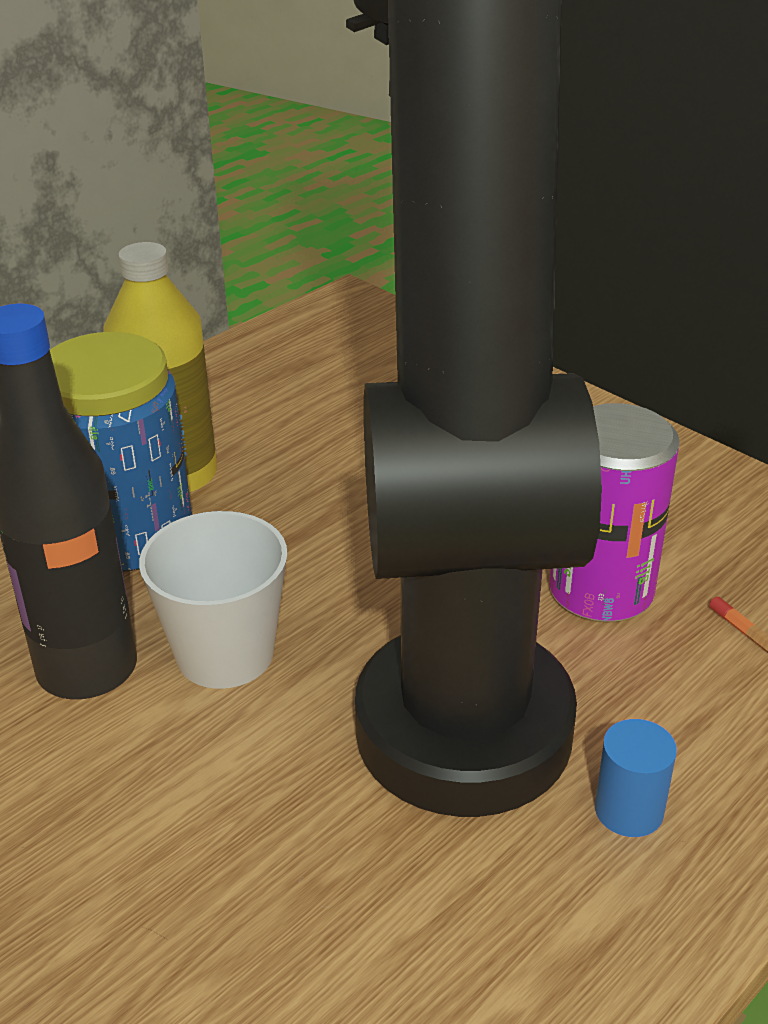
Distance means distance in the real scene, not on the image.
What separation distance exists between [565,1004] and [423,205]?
0.36m

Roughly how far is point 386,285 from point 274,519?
188.0 cm

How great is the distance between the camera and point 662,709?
2.326ft

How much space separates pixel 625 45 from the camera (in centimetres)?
117.9

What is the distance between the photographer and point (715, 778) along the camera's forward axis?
669 mm

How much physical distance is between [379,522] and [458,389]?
2.63 inches

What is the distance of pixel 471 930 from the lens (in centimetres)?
59.6

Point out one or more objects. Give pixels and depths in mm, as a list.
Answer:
- cup (215, 573): 750 mm
- can (625, 517): 712 mm

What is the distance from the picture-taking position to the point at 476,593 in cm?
58.5

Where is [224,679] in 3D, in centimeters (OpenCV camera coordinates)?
(-9.2, 9.6, 71.9)

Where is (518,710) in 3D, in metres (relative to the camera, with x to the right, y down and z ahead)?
(0.070, 0.103, 0.650)

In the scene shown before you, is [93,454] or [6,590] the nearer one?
[93,454]

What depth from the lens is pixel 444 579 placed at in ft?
1.92

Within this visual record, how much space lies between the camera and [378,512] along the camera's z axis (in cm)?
54.1

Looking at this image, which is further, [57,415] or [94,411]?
[94,411]

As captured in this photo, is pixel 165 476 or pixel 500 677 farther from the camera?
pixel 165 476

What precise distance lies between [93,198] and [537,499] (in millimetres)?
751

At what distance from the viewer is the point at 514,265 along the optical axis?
0.52m
